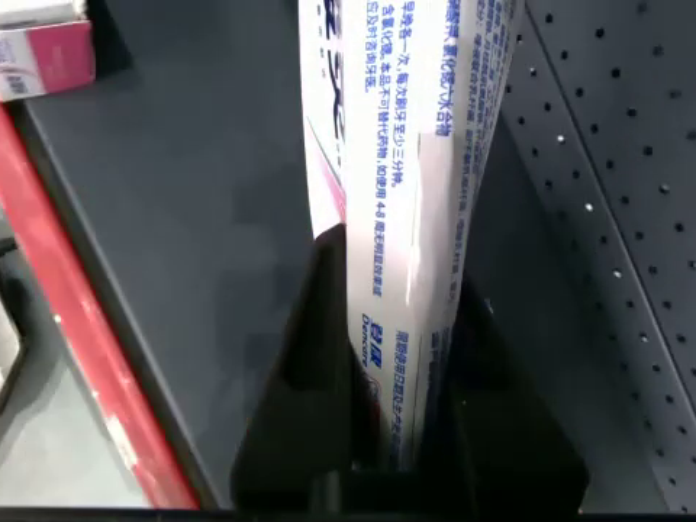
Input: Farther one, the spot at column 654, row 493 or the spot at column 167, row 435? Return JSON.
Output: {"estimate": "spot at column 654, row 493"}
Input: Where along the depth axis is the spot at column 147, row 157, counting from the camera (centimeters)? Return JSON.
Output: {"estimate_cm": 24.9}
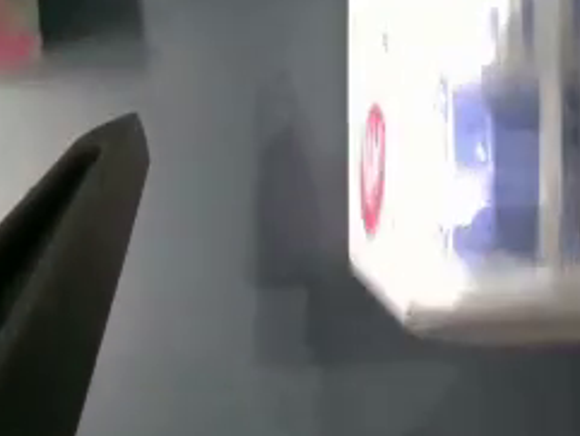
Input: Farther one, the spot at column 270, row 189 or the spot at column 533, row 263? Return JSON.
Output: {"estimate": "spot at column 270, row 189"}
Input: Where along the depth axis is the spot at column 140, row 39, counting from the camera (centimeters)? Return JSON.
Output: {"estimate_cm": 19.3}
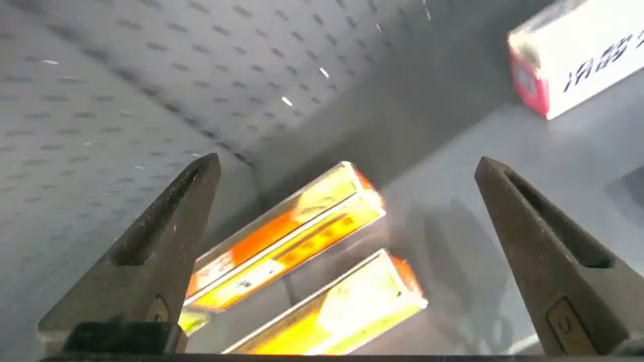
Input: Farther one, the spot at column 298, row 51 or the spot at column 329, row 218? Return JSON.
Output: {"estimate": "spot at column 298, row 51"}
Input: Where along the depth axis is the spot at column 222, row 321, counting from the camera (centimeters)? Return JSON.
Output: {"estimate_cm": 31.7}
